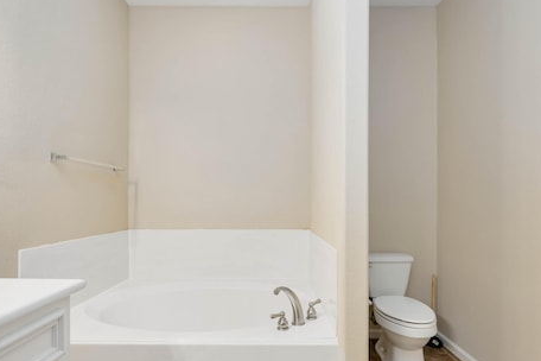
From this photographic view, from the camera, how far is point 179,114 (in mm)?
2634

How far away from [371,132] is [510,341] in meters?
1.62

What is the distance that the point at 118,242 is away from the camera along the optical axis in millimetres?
2347

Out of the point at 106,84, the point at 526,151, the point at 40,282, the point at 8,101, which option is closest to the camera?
the point at 40,282

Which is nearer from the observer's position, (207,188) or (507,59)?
(507,59)

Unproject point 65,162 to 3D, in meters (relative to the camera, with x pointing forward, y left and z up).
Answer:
(1.81, 1.08, 0.09)

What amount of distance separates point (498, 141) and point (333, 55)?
1.11 m

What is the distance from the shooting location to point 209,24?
2.68m

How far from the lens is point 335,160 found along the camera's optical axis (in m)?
1.66

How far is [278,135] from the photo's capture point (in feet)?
8.66

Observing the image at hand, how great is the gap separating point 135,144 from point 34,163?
1061 mm

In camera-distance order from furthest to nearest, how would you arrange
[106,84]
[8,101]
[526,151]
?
[106,84], [526,151], [8,101]

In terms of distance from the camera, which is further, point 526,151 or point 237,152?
point 237,152

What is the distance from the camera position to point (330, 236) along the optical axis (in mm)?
1756

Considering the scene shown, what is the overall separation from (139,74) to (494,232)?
263 cm

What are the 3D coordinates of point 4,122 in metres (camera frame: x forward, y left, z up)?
(1.41, 1.08, 0.23)

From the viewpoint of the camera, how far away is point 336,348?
146 centimetres

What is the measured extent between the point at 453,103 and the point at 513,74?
594mm

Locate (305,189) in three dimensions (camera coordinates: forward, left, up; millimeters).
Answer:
(2607, -267, -76)

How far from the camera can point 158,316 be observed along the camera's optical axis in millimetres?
2157

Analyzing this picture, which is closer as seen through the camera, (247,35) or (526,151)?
(526,151)

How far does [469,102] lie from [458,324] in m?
1.50

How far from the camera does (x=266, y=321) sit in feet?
7.04
